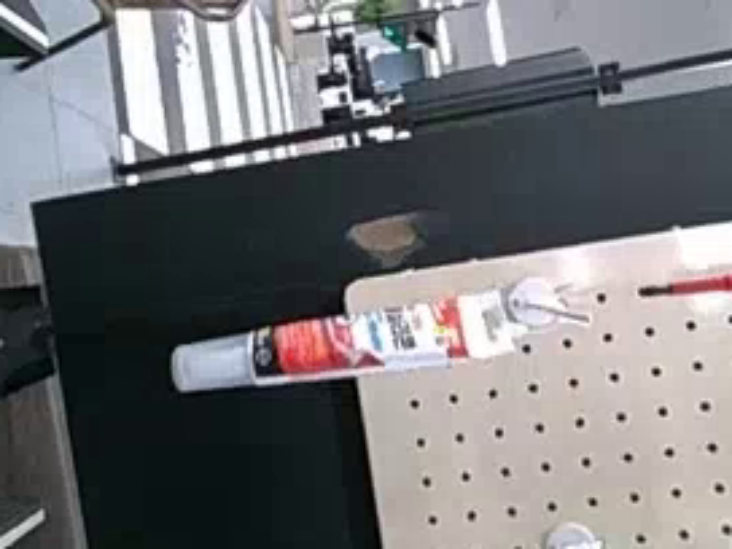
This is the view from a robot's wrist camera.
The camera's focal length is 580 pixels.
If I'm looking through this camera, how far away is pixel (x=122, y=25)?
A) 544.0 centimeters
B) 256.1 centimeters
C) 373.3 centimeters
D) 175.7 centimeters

B

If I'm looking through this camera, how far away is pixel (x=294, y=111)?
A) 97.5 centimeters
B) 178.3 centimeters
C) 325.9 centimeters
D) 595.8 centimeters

D

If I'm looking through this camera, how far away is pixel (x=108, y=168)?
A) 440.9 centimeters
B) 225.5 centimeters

B

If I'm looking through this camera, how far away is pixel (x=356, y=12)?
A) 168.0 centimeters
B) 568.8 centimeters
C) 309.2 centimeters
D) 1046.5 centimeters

B

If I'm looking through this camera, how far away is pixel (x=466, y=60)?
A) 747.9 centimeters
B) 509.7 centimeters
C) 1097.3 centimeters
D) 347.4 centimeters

B

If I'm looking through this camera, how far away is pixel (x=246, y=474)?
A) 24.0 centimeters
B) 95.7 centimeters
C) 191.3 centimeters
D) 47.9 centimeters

D

